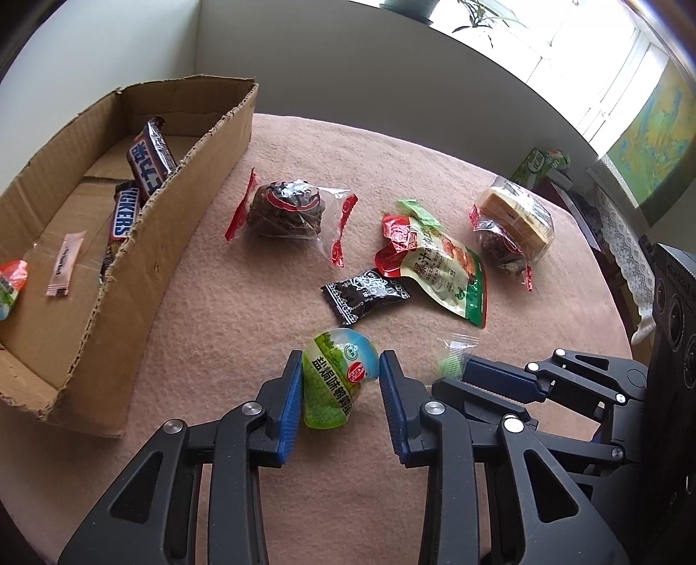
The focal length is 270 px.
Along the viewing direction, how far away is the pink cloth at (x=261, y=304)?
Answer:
137 millimetres.
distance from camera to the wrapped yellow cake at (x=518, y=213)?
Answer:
207 millimetres.
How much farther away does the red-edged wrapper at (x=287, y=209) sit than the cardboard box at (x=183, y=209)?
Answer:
28 millimetres.
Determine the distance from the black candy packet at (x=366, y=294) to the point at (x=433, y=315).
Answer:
50 millimetres.
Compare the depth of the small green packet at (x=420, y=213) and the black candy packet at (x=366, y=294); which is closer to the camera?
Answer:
The black candy packet.
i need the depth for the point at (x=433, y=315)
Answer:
166 millimetres.
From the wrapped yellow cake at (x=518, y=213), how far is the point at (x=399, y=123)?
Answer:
594 millimetres.
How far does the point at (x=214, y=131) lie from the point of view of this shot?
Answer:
110 millimetres.
